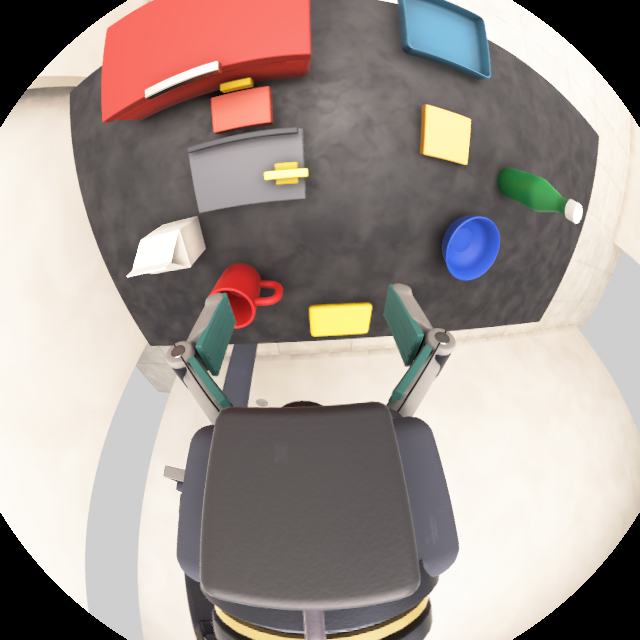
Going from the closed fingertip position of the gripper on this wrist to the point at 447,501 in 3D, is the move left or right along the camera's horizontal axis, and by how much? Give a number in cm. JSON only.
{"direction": "right", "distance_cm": 3.8}

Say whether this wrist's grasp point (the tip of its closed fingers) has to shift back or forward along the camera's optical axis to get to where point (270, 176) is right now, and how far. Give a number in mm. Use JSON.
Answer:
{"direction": "forward", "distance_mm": 67}

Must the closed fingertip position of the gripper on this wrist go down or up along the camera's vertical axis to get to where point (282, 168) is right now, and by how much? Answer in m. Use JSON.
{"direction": "up", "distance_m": 0.155}

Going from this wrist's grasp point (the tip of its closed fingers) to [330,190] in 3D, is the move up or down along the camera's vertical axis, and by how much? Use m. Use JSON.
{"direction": "up", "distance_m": 0.159}

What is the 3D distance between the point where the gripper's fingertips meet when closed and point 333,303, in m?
0.253

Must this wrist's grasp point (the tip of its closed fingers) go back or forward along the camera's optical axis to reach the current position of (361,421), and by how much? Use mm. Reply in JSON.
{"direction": "back", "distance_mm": 102}

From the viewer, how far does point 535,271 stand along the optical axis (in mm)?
346

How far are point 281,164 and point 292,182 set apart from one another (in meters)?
0.025

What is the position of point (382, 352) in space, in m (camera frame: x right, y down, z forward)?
(0.448, 0.233, 1.560)

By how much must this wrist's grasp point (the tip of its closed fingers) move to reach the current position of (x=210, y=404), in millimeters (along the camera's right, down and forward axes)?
(-35, 43, -60)

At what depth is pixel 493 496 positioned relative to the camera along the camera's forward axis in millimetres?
699

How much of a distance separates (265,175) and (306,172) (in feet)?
0.145

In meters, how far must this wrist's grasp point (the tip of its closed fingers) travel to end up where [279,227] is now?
0.202

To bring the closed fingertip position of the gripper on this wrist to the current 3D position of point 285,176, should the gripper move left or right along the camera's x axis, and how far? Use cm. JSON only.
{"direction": "left", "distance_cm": 3.0}

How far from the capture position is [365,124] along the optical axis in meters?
0.200

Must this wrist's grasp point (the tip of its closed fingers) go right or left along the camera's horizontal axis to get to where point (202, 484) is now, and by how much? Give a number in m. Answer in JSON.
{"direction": "left", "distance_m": 0.022}

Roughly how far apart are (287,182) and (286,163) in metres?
0.023

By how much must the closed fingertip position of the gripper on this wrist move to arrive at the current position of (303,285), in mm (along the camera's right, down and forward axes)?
(-19, -45, 223)

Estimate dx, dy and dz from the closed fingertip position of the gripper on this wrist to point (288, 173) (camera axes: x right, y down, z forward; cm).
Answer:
(-2.6, -14.5, 6.7)

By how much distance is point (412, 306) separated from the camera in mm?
111
